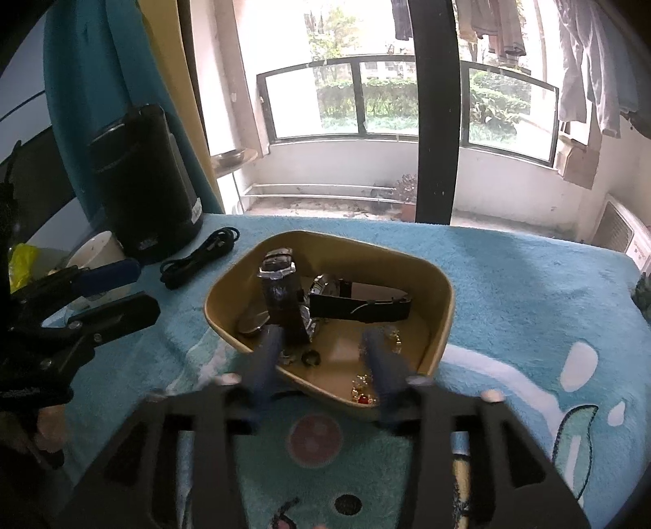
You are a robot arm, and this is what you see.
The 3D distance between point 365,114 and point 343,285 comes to 67.3 inches.
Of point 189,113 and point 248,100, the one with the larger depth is point 248,100.
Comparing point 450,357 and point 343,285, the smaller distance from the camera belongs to point 450,357.
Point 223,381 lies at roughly 3.0 inches from the camera.
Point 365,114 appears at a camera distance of 58.4 inches.
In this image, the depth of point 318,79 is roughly 54.8 inches.
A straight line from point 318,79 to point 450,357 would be 73.6 inches long.
